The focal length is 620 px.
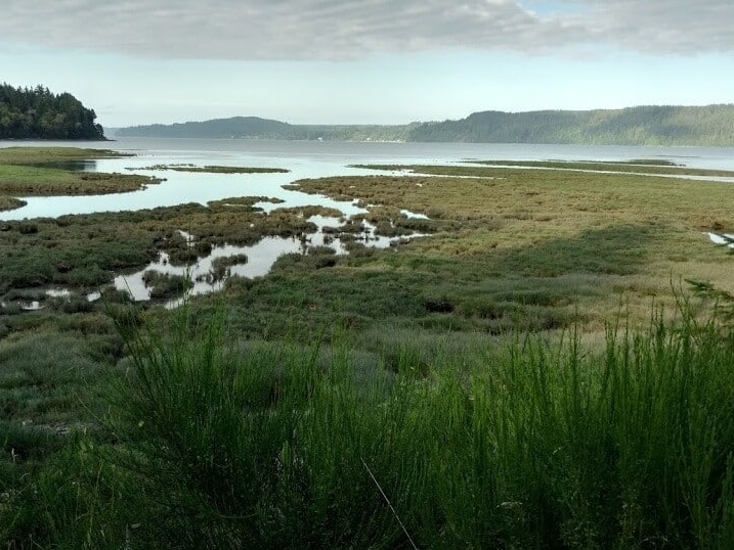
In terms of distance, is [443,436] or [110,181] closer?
[443,436]

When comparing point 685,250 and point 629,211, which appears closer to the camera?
point 685,250

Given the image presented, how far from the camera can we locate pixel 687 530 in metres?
2.64

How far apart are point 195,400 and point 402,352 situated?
1233 mm

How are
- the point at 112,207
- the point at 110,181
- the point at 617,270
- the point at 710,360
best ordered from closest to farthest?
the point at 710,360 → the point at 617,270 → the point at 112,207 → the point at 110,181

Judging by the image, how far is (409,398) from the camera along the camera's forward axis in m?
3.96

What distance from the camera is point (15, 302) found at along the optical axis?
59.9 ft

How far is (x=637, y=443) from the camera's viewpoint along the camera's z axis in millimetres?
2643

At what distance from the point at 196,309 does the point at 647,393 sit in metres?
15.2

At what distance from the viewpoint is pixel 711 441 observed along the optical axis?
91.3 inches

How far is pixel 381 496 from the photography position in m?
3.44

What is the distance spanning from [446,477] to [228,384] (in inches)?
55.9

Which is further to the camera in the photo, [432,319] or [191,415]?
[432,319]

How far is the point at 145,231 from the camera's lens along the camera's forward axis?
3190 centimetres

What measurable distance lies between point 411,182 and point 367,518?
69.0m

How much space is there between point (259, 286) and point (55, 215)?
24.1 m

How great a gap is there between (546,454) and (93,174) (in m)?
72.0

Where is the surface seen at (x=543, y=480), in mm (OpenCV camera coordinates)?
(793, 931, 2839)

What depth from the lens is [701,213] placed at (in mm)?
46450

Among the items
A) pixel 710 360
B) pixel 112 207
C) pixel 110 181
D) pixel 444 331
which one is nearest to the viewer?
pixel 710 360

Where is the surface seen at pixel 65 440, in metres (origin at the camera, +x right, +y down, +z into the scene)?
(-3.74, 2.05, 7.62)

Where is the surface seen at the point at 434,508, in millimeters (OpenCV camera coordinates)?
(360, 1252, 3350)

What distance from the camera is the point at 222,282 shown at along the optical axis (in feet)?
73.1
